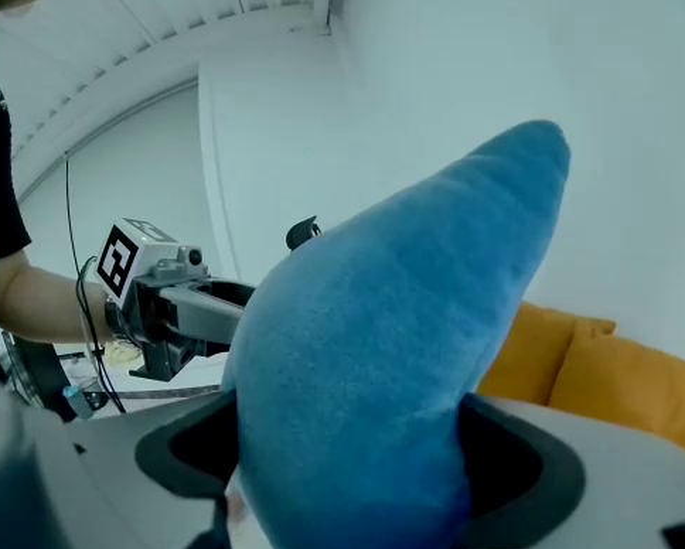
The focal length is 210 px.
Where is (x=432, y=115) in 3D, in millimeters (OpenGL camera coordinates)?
(325, 592, -668)

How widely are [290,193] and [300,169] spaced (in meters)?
0.164

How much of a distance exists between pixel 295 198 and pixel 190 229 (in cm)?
85.0

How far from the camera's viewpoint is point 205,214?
1.414 m

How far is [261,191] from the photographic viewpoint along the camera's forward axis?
1.276m

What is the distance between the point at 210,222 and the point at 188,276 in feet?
5.007

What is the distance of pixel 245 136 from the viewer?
1214mm

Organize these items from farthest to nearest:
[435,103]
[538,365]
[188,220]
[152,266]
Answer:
[188,220] > [435,103] > [538,365] > [152,266]

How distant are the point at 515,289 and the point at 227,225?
1.490 metres

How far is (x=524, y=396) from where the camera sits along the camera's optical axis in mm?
246

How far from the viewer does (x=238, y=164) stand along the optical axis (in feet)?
4.060

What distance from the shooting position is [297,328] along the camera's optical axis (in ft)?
0.216

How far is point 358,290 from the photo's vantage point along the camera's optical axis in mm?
66

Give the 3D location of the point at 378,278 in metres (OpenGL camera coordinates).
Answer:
(0.011, -0.001, -0.066)

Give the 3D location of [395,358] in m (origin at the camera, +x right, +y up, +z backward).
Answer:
(0.015, -0.024, -0.058)

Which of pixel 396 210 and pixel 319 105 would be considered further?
pixel 319 105

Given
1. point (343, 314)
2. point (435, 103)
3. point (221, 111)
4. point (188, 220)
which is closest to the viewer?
point (343, 314)

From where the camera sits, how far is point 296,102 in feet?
3.963

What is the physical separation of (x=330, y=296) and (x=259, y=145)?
5.010ft

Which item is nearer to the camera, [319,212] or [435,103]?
[435,103]

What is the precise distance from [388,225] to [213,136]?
5.497 feet

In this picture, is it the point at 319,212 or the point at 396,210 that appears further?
the point at 319,212

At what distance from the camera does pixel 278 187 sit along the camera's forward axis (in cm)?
128.1
